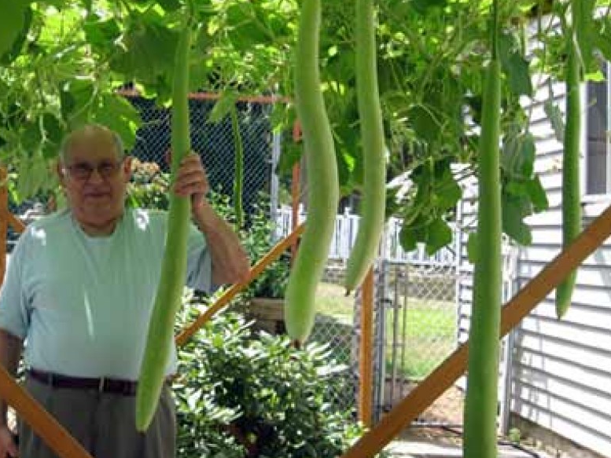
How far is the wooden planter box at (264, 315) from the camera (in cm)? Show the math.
Opposite edges: (245, 314), (284, 314)
True size: about 27.3 cm
Size in pixels = 284 - 245 = 39 px
Focal length: about 950 px
Depth = focal length * true size / size in pixels = 950 * 27.3 / 39 = 665.0 cm
